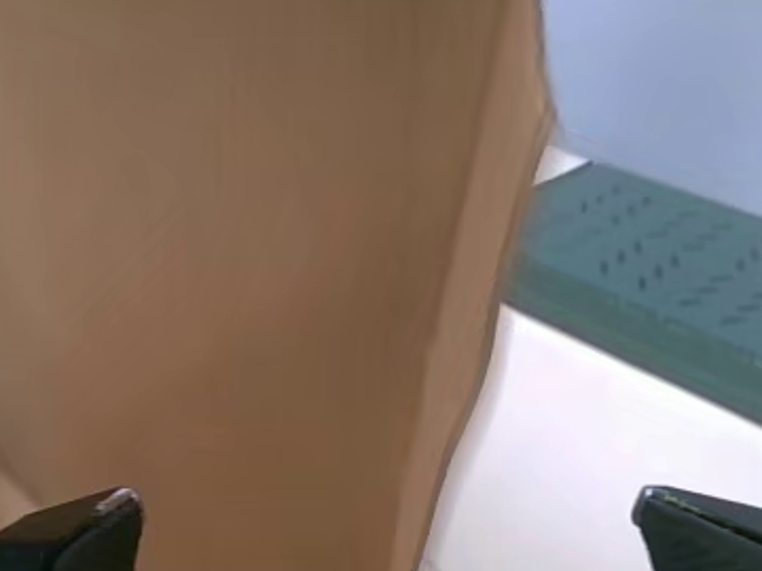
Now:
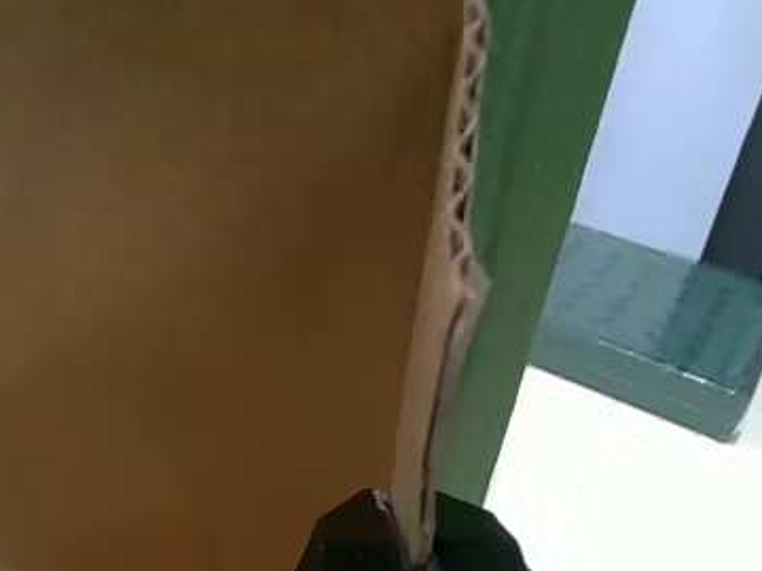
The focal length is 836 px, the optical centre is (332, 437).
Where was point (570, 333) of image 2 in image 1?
[684, 333]
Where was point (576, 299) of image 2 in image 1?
[703, 294]
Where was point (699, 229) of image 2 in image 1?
out of view
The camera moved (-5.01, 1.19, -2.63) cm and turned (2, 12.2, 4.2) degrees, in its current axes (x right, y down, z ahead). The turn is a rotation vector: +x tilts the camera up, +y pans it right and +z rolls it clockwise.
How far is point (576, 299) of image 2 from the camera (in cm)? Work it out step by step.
Same point in image 1: (703, 294)
Lens distortion: small
Corrected for the turn = (703, 294) rotated by (-2, -12.2, -4.2) degrees = (495, 314)
Parallax in x = 495 − 576 = -81 px
Pixels from centre = 495 − 332 = 163 px
Depth = (focal length × move right − pixels from centre × move ahead) ÷ parallax = (836 × (-5.01) − 163 × (-2.63)) ÷ (-81) = (-4188.36 − (-428.69)) ÷ (-81) = -3759.67 ÷ (-81) = 46.4 cm
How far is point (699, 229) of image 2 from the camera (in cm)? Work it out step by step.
Same point in image 1: out of view, so can't triangulate
Depth by eye ≈ 71.8 cm
